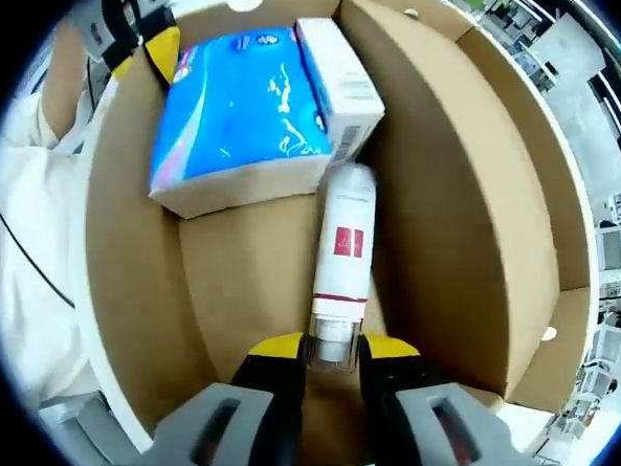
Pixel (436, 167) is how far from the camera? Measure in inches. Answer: 3.4 inches
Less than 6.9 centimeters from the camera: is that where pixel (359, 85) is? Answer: nope
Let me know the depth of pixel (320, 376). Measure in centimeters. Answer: 12.8 centimeters
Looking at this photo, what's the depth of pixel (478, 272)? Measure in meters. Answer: 0.073 meters
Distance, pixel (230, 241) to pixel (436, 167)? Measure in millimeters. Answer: 129 millimeters
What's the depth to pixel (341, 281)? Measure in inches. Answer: 4.3 inches
